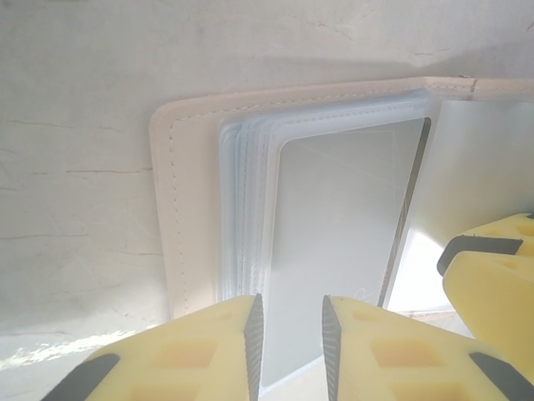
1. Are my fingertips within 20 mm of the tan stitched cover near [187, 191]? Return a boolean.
False
